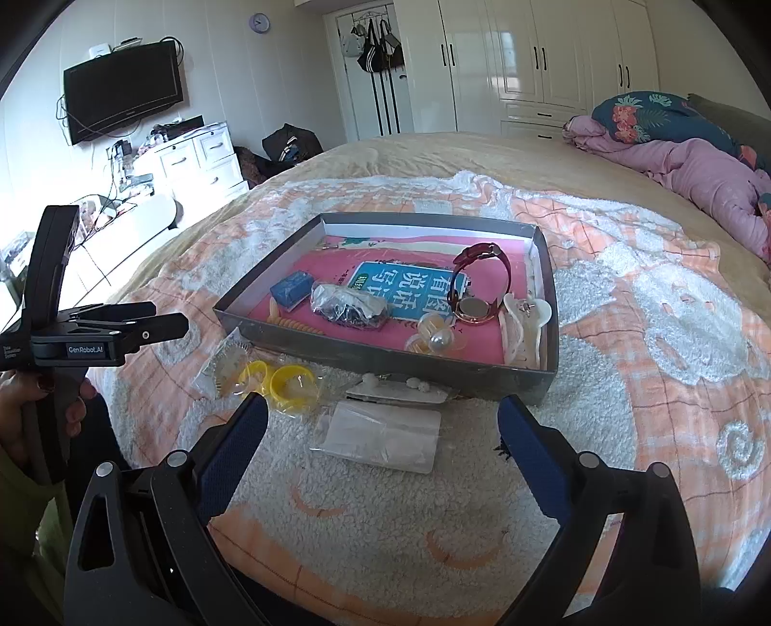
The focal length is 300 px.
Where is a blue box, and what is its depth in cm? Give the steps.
Pixel: (291, 288)
Edges: (276, 303), (310, 275)
Size in the image = sqrt((310 - 276)**2 + (303 - 275)**2) = 44 px
True size ~ 4.6 cm
Distance = focal length * true size / size in the image = 300 * 4.6 / 44 = 31.4 cm
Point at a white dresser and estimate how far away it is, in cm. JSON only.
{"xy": [192, 154], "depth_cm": 115.3}
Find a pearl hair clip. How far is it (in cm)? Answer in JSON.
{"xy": [395, 387], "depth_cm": 19.6}
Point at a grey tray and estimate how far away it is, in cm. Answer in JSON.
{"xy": [385, 356], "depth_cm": 20.1}
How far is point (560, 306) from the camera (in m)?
0.25
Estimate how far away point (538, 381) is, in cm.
16.7
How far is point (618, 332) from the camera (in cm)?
20.4
